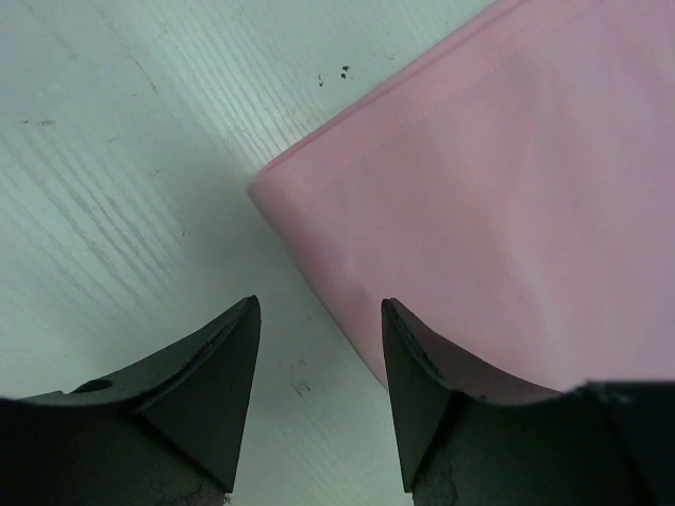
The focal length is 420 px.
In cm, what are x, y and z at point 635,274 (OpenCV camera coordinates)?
(16.2, 1.1, 21.9)

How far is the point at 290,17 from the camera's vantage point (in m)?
0.155

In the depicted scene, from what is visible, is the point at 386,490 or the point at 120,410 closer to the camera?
the point at 120,410

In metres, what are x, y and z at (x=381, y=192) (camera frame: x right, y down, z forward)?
(0.020, -0.026, 0.176)

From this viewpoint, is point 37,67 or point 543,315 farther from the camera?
point 543,315

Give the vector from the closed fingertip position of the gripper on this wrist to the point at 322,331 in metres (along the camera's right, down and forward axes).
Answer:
(0.000, 0.016, 0.032)

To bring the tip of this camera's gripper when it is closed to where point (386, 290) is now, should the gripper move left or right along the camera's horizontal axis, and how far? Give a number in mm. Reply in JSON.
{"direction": "right", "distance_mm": 28}

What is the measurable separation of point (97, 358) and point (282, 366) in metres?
0.072

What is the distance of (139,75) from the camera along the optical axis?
146mm

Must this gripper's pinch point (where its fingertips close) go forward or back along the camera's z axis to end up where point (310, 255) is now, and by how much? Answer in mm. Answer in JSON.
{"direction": "forward", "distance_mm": 23}

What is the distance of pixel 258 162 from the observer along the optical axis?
161 millimetres

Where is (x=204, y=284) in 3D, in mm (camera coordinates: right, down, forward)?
(-51, 12, 164)

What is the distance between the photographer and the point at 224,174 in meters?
0.159

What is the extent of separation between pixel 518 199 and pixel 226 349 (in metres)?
0.153

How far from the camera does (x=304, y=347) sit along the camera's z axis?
180 millimetres

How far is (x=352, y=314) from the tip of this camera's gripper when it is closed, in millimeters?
36

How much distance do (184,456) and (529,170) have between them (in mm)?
184

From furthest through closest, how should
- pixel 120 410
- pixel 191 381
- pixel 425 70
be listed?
pixel 425 70, pixel 191 381, pixel 120 410

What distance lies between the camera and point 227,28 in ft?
0.493

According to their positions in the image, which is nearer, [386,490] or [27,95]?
[27,95]

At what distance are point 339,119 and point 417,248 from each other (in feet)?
0.211

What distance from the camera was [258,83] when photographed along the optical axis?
0.513 feet

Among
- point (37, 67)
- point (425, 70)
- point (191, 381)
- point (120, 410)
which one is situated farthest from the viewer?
point (425, 70)

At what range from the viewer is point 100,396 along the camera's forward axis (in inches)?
2.53

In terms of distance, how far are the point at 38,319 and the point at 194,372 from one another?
0.106 m

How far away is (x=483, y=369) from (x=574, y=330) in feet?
0.538

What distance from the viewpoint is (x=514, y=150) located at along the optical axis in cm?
18.8
